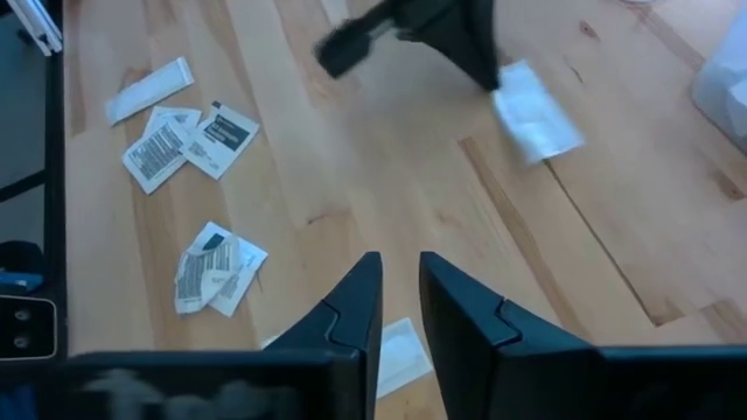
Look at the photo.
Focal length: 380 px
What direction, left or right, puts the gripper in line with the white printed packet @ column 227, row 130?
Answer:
Left.
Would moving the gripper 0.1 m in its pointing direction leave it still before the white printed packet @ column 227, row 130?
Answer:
Yes.
